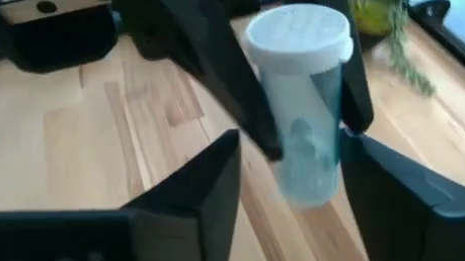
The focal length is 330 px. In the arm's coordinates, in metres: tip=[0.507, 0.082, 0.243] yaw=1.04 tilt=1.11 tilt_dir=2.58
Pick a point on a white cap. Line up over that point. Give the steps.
White cap: pixel (299, 39)
Spot straight below the gripper: (295, 141)
Gap right in the image ~ -0.005 m
Gap up in the image ~ -0.001 m
Image right, in the arm's axes = (cos(yaw), sin(yaw)) = (cos(1.04), sin(1.04)) = (0.506, 0.862)
Image up, in the arm's axes = (-sin(yaw), cos(yaw)) = (-0.862, 0.506)
Move = gap right * image right + gap up * image up = -0.005 * (0.506, 0.862) + (-0.001) * (-0.862, 0.506) = (-0.002, -0.005) m
Target = tip + move = (0.507, 0.082) + (-0.002, -0.005) = (0.505, 0.077) m
Distance to move = sqrt((-0.002)**2 + (-0.005)**2) = 0.005 m
Lined up before the move (within 0.02 m)? 0.005 < 0.02, so yes
